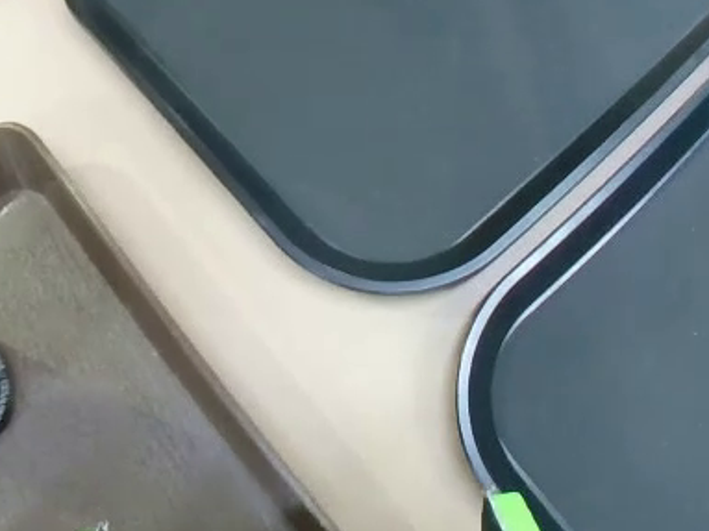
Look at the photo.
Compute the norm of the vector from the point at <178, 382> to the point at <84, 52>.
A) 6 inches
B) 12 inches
A

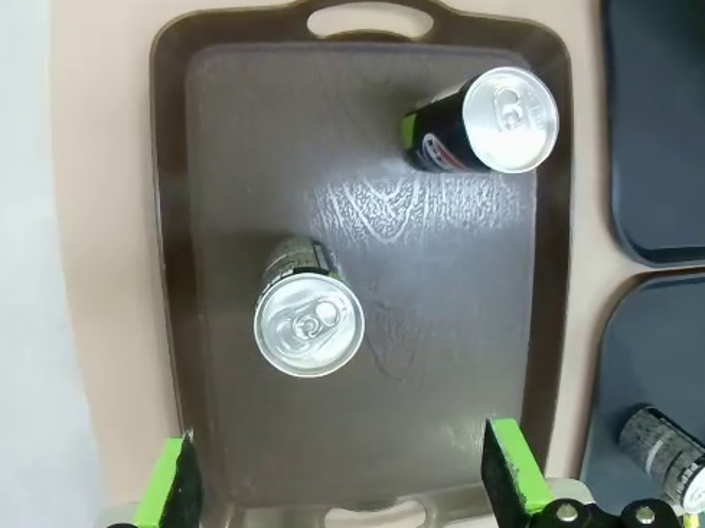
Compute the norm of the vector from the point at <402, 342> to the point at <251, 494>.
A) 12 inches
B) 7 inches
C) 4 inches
B

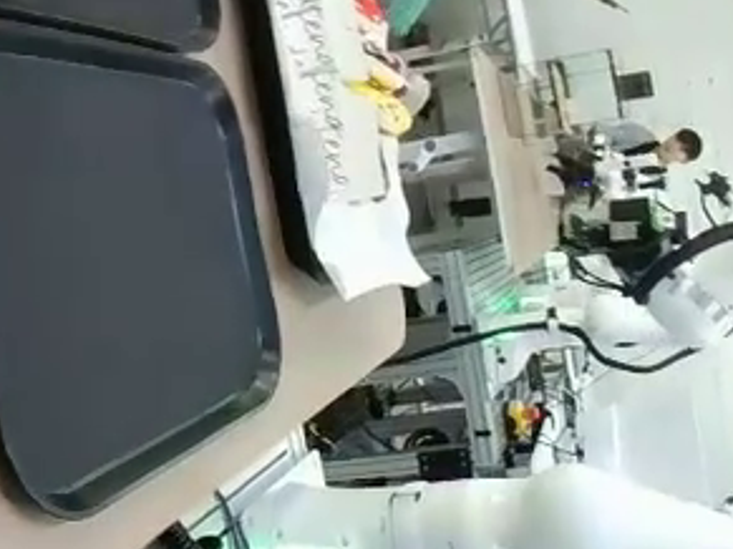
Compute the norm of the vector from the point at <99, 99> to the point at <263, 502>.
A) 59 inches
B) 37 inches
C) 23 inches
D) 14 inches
C

